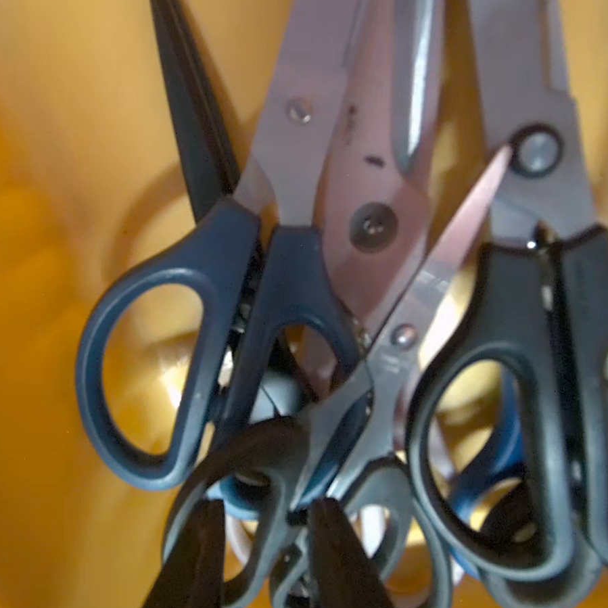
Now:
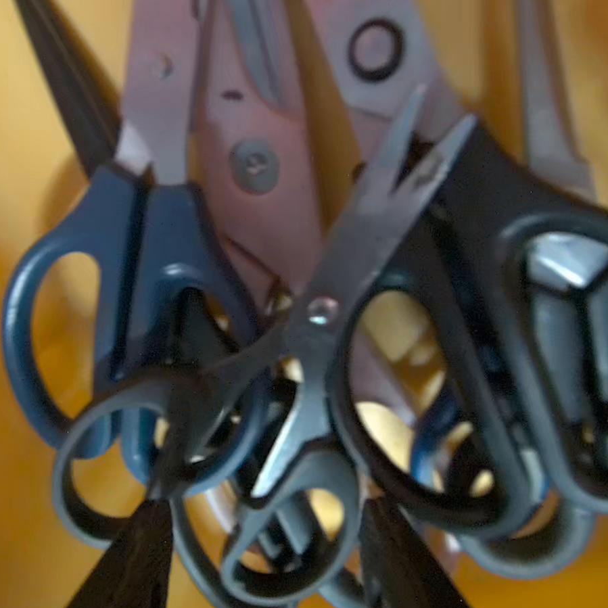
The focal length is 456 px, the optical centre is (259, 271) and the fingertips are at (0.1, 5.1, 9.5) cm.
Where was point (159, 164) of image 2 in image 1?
[281, 203]
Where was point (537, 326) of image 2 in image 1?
out of view
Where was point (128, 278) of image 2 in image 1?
[238, 318]
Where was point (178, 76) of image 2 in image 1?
[319, 124]
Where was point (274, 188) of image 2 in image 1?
[387, 248]
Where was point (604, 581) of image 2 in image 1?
out of view
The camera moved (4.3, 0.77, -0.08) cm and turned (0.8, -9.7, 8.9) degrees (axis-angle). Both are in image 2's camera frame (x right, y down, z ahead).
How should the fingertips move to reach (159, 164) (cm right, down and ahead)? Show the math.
Match in image 1: (281, 203)
Lens distortion: small
Without the rotation = (281, 203) rotated by (-0.8, 9.7, -8.9) degrees = (349, 199)
Shift in x = 349 - 159 = 190 px
Pixels from centre = 349 - 259 = 90 px
Depth = (focal length * move right - pixels from centre * move ahead) / shift = (456 * 4.3 - 90 * (-0.08)) / 190 = (1960.8 - (-7.2)) / 190 = 1968 / 190 = 10.4 cm
Right of the camera = (x - centre x) * depth / focal length = (159 - 259) * 10.4 / 456 = -2.3 cm
Down from the camera = (y - centre y) * depth / focal length = (164 - 271) * 10.4 / 456 = -2.4 cm
From the fingertips = (right, down, depth) - fingertips = (-2.3, -2.4, 10.4) - (0.1, 5.1, 9.5) = (-2.4, -7.5, 0.9) cm
Between the fingers? no
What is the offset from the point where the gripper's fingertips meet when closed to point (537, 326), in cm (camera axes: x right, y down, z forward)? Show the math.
Match in image 1: out of view, so can't triangulate
Estimated depth ≈ 8.9 cm
Right of the camera = (x - centre x) * depth / focal length = (537 - 259) * 8.9 / 456 = 5.4 cm
Down from the camera = (y - centre y) * depth / focal length = (326 - 271) * 8.9 / 456 = 1.1 cm
From the fingertips = (right, down, depth) - fingertips = (5.4, 1.1, 8.9) - (0.1, 5.1, 9.5) = (5.3, -4.0, -0.6) cm
Between the fingers? no
